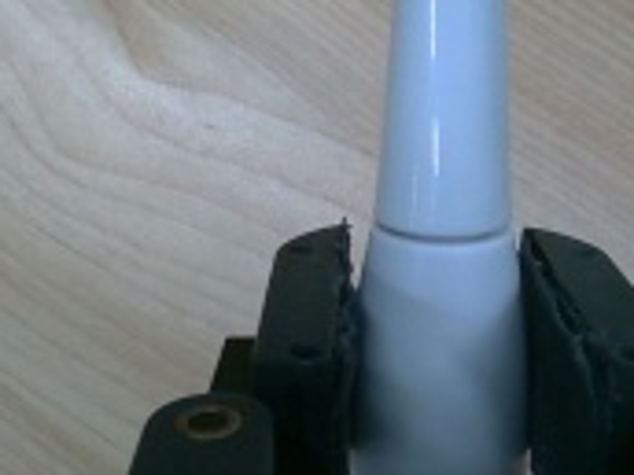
Euclidean distance the point at 123,1 to the point at 381,31 (millimeters): 60
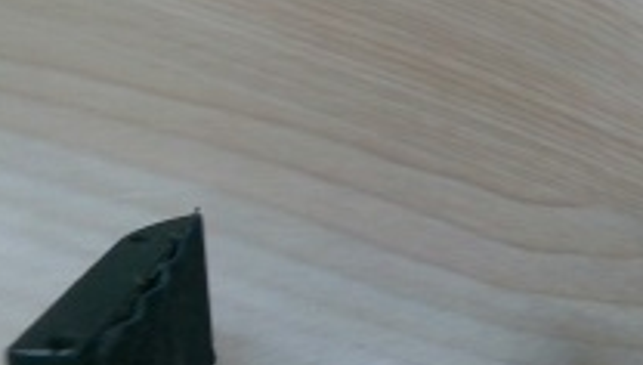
Euclidean distance the point at 511,273 to the point at 443,119 (millimeters): 35
